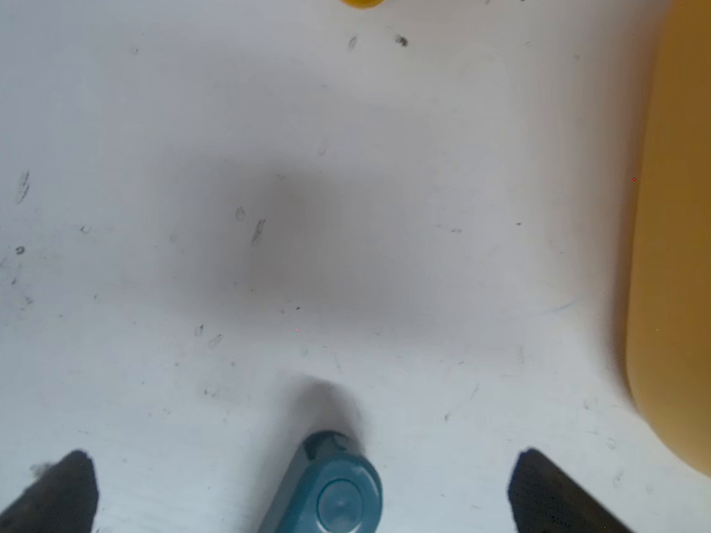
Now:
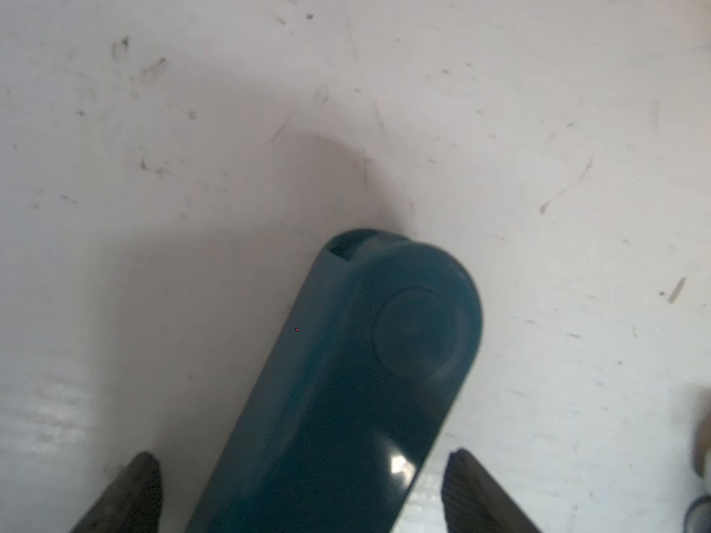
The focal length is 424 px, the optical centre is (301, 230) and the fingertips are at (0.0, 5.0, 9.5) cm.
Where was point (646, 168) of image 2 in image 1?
[518, 390]
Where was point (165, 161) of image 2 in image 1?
[217, 389]
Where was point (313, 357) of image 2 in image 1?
[285, 517]
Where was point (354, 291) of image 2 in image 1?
[309, 479]
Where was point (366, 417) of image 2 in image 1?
out of view
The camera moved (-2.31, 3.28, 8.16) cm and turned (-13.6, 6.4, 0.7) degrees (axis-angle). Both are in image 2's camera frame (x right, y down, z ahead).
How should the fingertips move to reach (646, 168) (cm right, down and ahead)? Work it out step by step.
Match in image 1: (518, 390)
Lens distortion: small
Corrected for the turn = (518, 390) rotated by (13.6, -6.4, -0.7) degrees = (452, 276)
Parallax in x = 452 − 646 = -194 px
Pixels from centre = 452 − 301 = 151 px
Depth = (focal length × move right − pixels from centre × move ahead) / parallax = (424 × (-2.31) − 151 × 8.16) / (-194) = (-979.44 − 1232.16) / (-194) = -2211.6 / (-194) = 11.4 cm
Right of the camera = (x − centre x) × depth / focal length = (646 − 301) × 11.4 / 424 = 9.3 cm
Down from the camera = (y − centre y) × depth / focal length = (168 − 230) × 11.4 / 424 = -1.7 cm
Offset = (right, down, depth) − fingertips = (9.3, -1.7, 11.4) − (0.0, 5.0, 9.5) = (9.3, -6.7, 1.9) cm
Between the fingers? no
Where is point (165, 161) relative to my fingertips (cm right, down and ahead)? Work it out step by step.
Match in image 1: (217, 389)
Lens distortion: small, but non-square pixels can throw off triangulation
Depth ≈ 9.1 cm
Right of the camera = (x − centre x) × depth / focal length = (165 − 301) × 9.1 / 424 = -2.9 cm
Down from the camera = (y − centre y) × depth / focal length = (161 − 230) × 9.1 / 424 = -1.5 cm
Offset = (right, down, depth) − fingertips = (-2.9, -1.5, 9.1) − (0.0, 5.0, 9.5) = (-2.9, -6.5, -0.4) cm
Between the fingers? no
